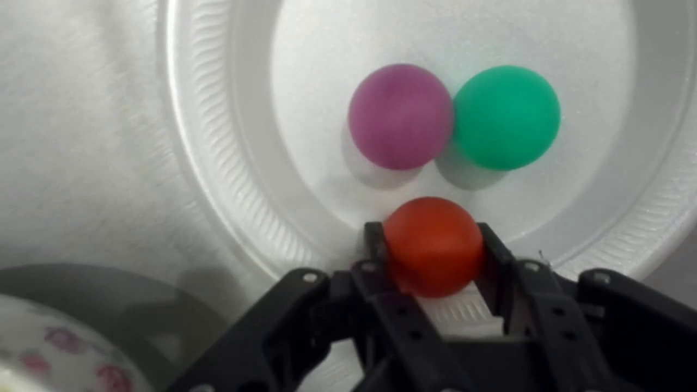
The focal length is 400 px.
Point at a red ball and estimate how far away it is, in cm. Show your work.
Pixel: (433, 256)
Opposite edges: (416, 198), (450, 295)
Size in pixels = sqrt((450 - 416)**2 + (295 - 198)**2) = 103 px
Real size ~ 3.8 cm
Depth = focal length * real size / size in pixels = 400 * 3.8 / 103 = 14.8 cm
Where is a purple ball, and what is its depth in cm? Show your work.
Pixel: (401, 117)
Opposite edges: (363, 80), (437, 153)
Size in pixels = sqrt((437 - 363)**2 + (153 - 80)**2) = 104 px
Real size ~ 3.7 cm
Depth = focal length * real size / size in pixels = 400 * 3.7 / 104 = 14.2 cm
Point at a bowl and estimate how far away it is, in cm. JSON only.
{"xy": [60, 348], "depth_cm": 12.6}
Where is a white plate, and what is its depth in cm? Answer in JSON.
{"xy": [239, 184], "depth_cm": 15.9}
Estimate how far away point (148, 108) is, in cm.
16.5
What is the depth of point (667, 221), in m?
0.167
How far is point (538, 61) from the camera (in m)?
0.171
